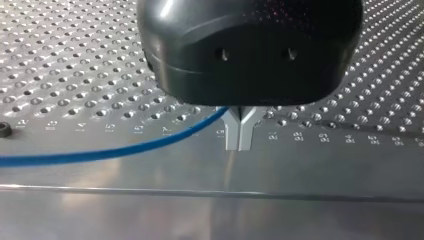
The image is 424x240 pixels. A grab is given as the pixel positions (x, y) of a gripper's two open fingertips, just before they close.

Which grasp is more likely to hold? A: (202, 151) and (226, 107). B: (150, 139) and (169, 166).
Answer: A

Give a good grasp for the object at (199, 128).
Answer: [[167, 131], [238, 127]]

